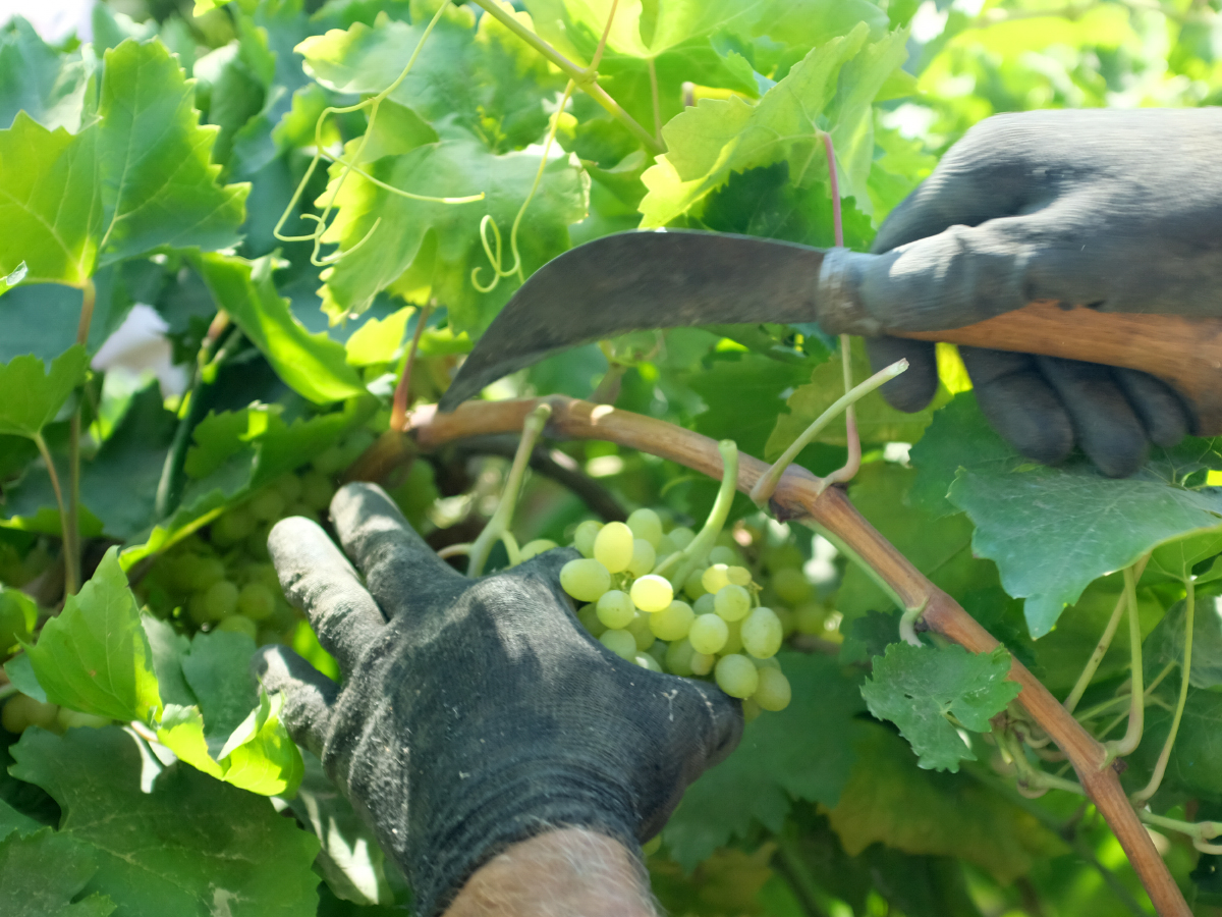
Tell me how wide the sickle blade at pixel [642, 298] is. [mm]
About 33 millimeters.
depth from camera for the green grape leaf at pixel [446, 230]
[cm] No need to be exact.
About 53 centimeters.
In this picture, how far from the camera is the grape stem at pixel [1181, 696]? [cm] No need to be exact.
About 44 centimeters.
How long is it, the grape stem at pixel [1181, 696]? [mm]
About 80 millimeters.
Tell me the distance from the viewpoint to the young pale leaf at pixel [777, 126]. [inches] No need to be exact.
About 19 inches.
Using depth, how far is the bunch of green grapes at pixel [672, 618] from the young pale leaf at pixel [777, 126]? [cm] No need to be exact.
About 19 centimeters.
